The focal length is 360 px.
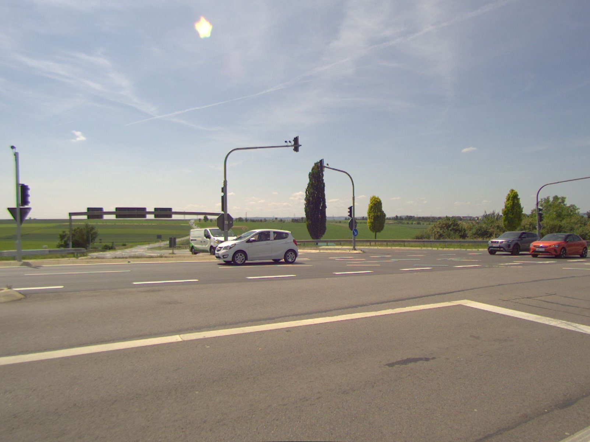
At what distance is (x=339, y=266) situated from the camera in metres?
13.6

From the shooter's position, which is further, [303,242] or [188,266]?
[303,242]

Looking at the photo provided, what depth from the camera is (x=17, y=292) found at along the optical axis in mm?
6916

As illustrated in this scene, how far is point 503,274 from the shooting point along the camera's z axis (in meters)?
11.0

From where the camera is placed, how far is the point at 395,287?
855 cm

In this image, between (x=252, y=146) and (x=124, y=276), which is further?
(x=252, y=146)

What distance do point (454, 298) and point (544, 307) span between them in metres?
1.56

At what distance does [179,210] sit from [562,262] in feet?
195

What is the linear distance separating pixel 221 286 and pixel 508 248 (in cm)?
2330

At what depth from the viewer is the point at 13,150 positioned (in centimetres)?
1476

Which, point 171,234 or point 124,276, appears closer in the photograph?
point 124,276

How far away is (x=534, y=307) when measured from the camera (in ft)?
21.8

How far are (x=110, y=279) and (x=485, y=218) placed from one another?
155ft

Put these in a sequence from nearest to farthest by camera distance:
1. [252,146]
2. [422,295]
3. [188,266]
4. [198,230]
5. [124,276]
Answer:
[422,295] < [124,276] < [188,266] < [252,146] < [198,230]

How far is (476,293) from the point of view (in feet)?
26.2

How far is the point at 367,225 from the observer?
4395 cm

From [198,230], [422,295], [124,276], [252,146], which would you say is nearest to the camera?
[422,295]

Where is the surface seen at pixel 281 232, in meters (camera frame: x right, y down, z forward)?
(-0.63, 0.48, 16.55)

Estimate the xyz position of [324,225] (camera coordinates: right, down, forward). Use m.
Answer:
(4.15, 0.63, 51.10)

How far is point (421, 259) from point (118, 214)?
5661 cm

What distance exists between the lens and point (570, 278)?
10.6m

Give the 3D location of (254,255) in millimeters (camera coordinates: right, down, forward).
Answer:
(-1699, 1409, 15425)

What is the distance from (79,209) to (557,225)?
2726 inches
